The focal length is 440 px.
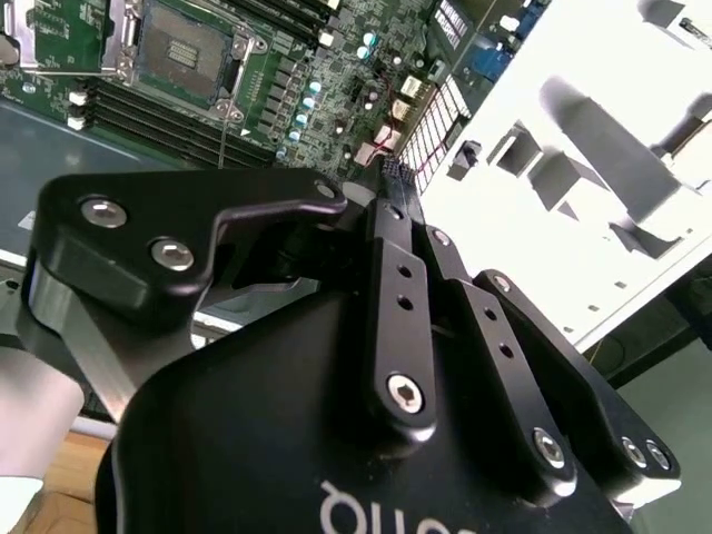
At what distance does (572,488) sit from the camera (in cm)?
7.2

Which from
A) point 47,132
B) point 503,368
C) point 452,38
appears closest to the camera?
point 503,368

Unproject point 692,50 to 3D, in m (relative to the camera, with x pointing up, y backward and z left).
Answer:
(0.155, -0.313, -0.243)

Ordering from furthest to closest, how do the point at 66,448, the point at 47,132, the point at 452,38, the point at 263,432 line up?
the point at 66,448 → the point at 47,132 → the point at 452,38 → the point at 263,432

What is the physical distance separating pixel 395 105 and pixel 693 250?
1.151 ft

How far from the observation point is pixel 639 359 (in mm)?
1791

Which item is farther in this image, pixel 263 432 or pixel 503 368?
pixel 503 368

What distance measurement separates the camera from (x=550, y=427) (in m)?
0.080

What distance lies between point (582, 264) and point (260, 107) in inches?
13.71

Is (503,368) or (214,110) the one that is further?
(214,110)

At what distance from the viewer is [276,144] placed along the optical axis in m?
0.349

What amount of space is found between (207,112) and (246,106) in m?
0.030

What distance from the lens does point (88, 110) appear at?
1.061 ft

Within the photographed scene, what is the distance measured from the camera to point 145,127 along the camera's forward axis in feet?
1.113

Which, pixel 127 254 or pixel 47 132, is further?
pixel 47 132

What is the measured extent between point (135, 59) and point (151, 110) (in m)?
0.037

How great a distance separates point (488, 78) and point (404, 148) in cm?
11.4

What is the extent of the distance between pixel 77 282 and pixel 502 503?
3.08 inches

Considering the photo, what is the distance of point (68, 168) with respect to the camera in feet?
1.014

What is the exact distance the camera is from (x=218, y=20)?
0.956ft

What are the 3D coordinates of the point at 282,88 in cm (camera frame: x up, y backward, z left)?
(12.7, -31.5, 5.1)

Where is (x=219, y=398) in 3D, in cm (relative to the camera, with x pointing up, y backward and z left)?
(-1.9, -6.2, 1.9)

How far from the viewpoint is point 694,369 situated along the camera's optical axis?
5.358 ft
